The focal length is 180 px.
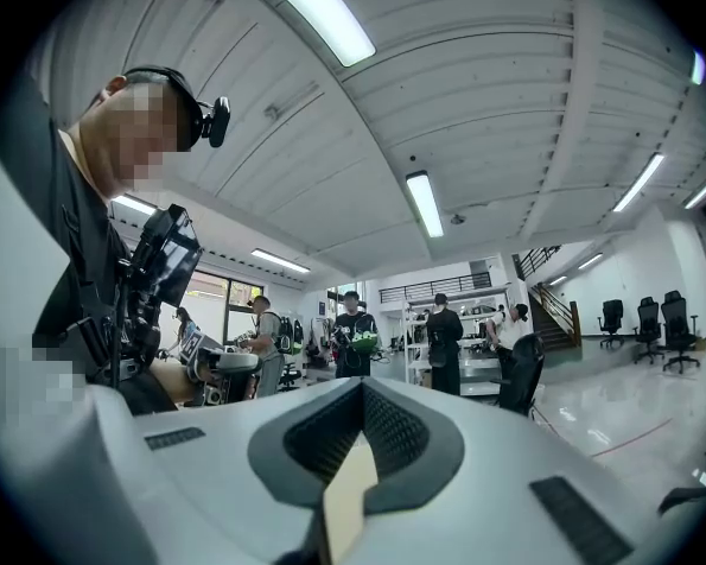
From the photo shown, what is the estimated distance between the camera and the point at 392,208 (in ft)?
7.53

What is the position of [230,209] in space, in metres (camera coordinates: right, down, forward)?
(-1.616, -0.967, 2.042)

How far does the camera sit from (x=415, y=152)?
4.811 feet

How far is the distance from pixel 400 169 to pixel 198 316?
4.50m

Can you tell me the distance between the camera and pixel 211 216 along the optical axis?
85.60 inches

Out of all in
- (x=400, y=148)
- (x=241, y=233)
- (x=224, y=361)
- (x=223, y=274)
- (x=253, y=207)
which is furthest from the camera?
(x=223, y=274)

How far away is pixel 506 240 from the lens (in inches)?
111.27

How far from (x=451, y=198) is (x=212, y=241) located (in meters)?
3.99

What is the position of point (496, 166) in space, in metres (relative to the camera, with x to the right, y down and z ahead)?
(1.557, -1.292, 1.442)

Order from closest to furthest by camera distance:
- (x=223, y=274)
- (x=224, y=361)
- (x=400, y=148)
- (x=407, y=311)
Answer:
1. (x=224, y=361)
2. (x=400, y=148)
3. (x=407, y=311)
4. (x=223, y=274)

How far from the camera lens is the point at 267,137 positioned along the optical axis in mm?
1276

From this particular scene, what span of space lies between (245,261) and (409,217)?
3.63 m

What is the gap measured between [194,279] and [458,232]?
5.31m

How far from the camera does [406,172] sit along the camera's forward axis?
5.632ft

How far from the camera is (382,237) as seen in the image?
9.947 feet

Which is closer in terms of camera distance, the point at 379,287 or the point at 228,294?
the point at 228,294

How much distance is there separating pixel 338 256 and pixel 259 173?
228.9 cm

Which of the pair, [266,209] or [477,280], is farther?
[477,280]

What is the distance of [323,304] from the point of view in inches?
234.55

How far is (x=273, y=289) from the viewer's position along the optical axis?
15.013 feet

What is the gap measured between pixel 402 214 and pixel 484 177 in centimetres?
115.9

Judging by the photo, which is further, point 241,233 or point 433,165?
point 241,233

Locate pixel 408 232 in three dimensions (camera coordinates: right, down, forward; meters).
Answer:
(0.921, -0.843, 2.844)
